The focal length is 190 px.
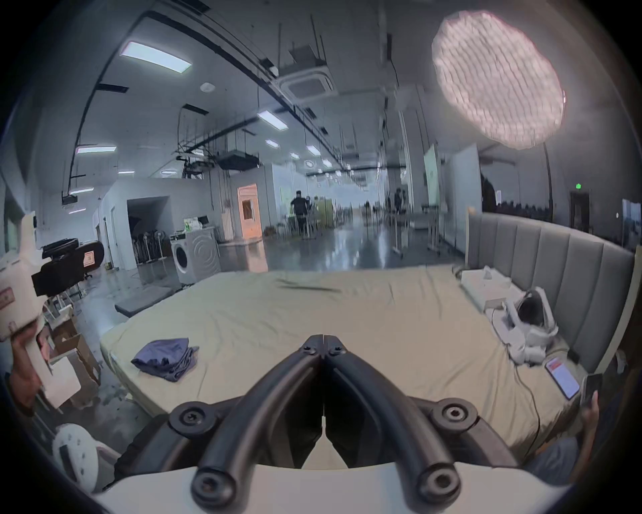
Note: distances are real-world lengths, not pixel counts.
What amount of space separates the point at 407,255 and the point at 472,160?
195.9 centimetres

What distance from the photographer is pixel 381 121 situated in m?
5.96

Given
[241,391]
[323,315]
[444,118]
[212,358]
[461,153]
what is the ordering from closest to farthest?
[241,391], [212,358], [323,315], [461,153], [444,118]

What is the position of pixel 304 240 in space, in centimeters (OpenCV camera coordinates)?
(-50.0, -51.1, 573.0)

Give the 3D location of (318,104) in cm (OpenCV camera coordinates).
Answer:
(-8.9, -552.4, 545.4)

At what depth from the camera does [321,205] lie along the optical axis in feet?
22.65

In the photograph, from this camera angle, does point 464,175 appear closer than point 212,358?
No

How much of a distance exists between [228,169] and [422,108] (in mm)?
7957

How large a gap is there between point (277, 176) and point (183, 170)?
3924mm

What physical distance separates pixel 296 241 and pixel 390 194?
400.0 centimetres

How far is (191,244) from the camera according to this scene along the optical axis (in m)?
2.37

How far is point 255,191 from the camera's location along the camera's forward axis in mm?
7337

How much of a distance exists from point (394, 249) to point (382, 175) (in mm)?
4404

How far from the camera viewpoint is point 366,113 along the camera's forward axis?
5.84 metres

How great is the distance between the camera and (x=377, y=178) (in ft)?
21.99

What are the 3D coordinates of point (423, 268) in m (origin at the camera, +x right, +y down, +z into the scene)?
(0.670, 0.071, 1.134)

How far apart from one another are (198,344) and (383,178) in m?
7.48

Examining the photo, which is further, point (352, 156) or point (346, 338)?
point (352, 156)

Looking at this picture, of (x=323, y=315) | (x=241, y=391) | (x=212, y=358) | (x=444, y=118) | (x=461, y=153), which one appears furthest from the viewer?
(x=444, y=118)

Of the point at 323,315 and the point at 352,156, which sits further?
the point at 352,156

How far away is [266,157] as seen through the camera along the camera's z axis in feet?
23.49

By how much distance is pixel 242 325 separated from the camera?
691 mm

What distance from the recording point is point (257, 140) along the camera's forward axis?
21.804 ft
